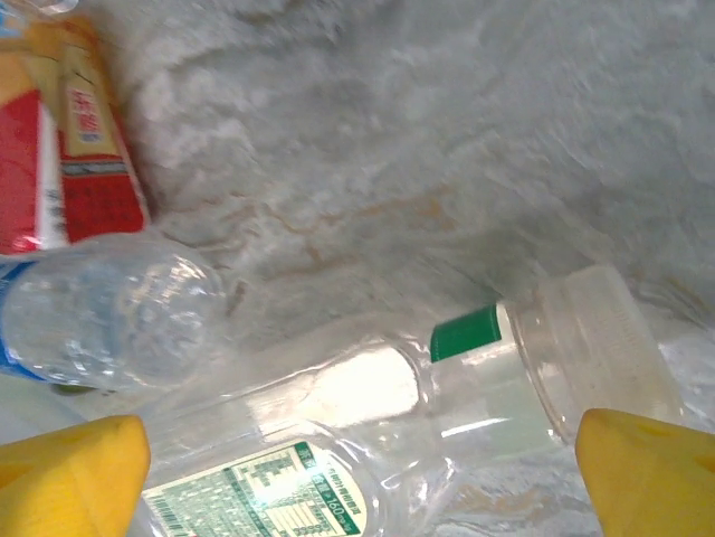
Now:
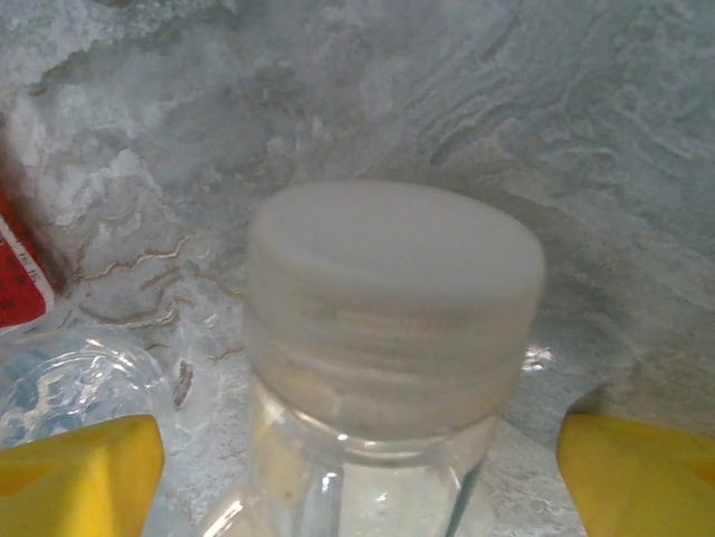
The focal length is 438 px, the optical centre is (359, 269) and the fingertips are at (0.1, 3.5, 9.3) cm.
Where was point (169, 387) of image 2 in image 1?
[224, 300]
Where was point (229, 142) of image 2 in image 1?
[312, 123]
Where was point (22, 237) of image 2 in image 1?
[137, 172]
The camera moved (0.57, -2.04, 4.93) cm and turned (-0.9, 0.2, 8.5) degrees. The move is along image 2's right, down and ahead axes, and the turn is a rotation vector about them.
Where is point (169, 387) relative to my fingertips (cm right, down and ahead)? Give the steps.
Same point in image 1: (224, 300)
Lens distortion: small
Without the rotation = (224, 300) rotated by (0.9, -0.2, -8.5) degrees = (228, 313)
Parallax in y = 313 - 387 = -74 px
Pixels from centre = 313 - 269 = 44 px
Depth = (focal length * move down - pixels from centre * move ahead) / parallax = (438 * (-2.04) - 44 * 4.93) / (-74) = (-893.52 - 216.92) / (-74) = -1110.44 / (-74) = 15.0 cm
Right of the camera = (x - centre x) * depth / focal length = (169 - 359) * 15.0 / 438 = -6.5 cm
Down from the camera = (y - centre y) * depth / focal length = (387 - 269) * 15.0 / 438 = 4.0 cm
Offset = (right, down, depth) - fingertips = (-6.5, 4.0, 15.0) - (0.1, 3.5, 9.3) = (-6.6, 0.5, 5.7) cm
Would the fingertips close on that exact spot? no
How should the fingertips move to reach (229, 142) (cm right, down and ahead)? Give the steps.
Same point in image 1: (312, 123)
Lens distortion: small
Without the rotation = (312, 123) rotated by (0.9, -0.2, -8.5) degrees = (289, 124)
Parallax in x = 289 - 229 = 60 px
Pixels from centre = 289 - 359 = -70 px
Depth = (focal length * move right - pixels from centre * move ahead) / parallax = (438 * 0.57 - (-70) * 4.93) / 60 = (249.66 - (-345.1)) / 60 = 594.76 / 60 = 9.9 cm
Right of the camera = (x - centre x) * depth / focal length = (229 - 359) * 9.9 / 438 = -2.9 cm
Down from the camera = (y - centre y) * depth / focal length = (142 - 269) * 9.9 / 438 = -2.9 cm
Offset = (right, down, depth) - fingertips = (-2.9, -2.9, 9.9) - (0.1, 3.5, 9.3) = (-3.0, -6.4, 0.6) cm
Would the fingertips close on that exact spot? no
